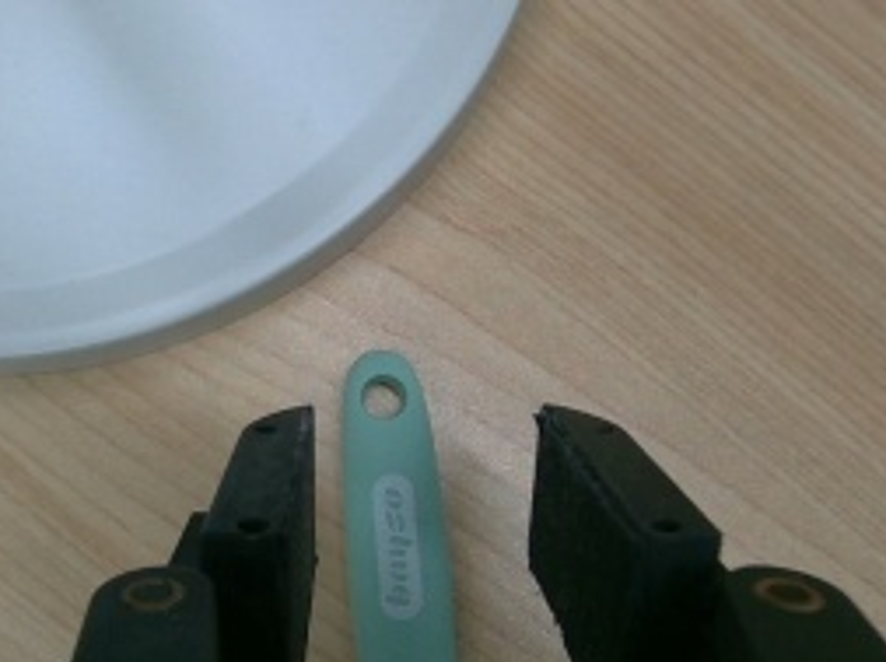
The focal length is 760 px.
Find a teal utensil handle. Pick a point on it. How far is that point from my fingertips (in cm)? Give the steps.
Where the fingertips would meet: at (422, 478), depth ≈ 11.2 cm
Teal utensil handle: at (393, 485), depth ≈ 13.3 cm
Ahead = object depth − fingertip depth = 13.3 − 11.2 = 2.1 cm
Right of the fingertips ≈ -0.3 cm
Down from the fingertips ≈ 0.3 cm
Distance = √(ahead² + right² + down²) = √(2.1² + (-0.3)² + 0.3²) = 2.1 cm
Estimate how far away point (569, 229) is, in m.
0.145
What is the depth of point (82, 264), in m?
0.135
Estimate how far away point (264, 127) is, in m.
0.137
